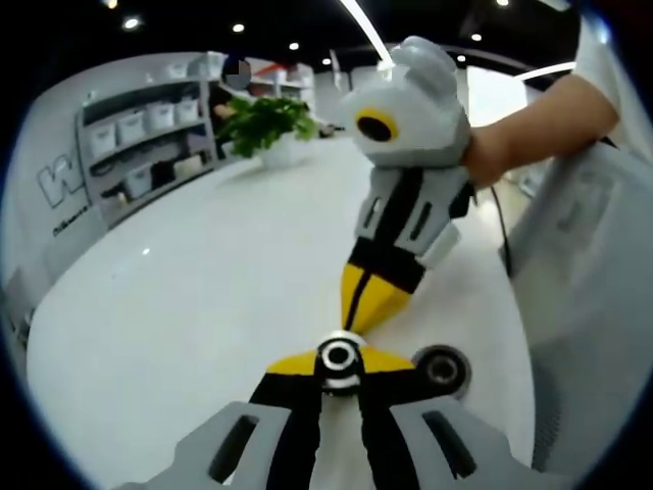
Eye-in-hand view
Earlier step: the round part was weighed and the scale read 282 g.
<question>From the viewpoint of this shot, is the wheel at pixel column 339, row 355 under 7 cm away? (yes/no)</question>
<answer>no</answer>
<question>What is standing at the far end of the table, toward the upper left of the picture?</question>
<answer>A leafy potted plant</answer>
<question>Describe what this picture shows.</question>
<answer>A gripper holds a small round metal part over a table while a second, hand-held gripper reaches toward it, with another ring-shaped part, a plant and shelves of bins also in view.</answer>
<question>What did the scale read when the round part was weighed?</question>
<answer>282 g</answer>
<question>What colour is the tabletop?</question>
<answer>White</answer>
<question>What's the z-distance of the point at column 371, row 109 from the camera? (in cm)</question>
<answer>The depth is 10 cm.</answer>
